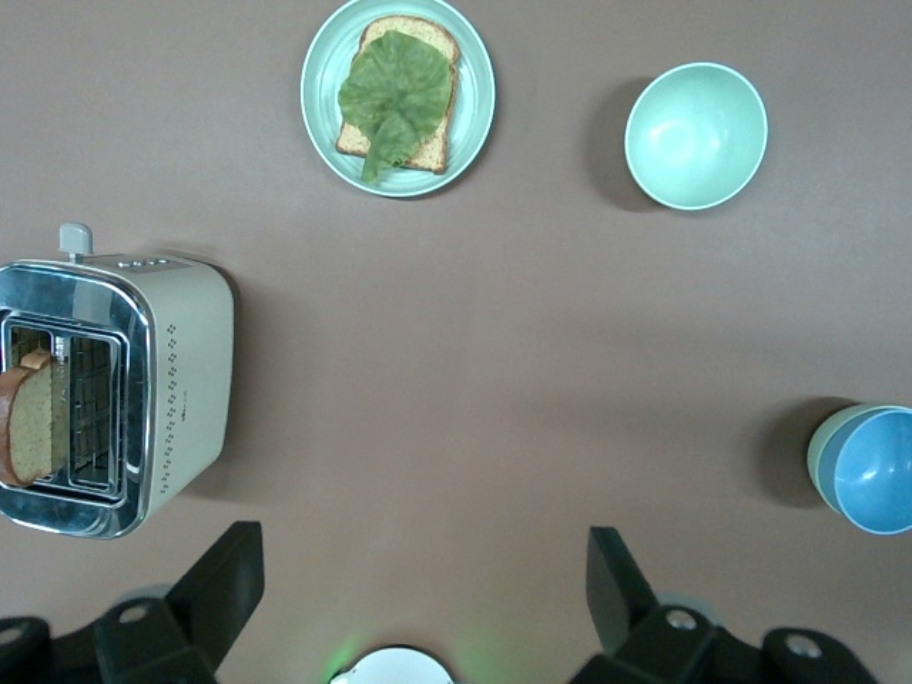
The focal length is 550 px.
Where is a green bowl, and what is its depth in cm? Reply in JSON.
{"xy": [694, 141], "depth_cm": 56.7}
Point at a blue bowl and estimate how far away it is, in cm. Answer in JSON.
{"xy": [862, 476], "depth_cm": 62.1}
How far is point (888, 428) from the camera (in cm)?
60.4
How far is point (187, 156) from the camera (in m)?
0.60
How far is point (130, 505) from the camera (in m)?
0.50
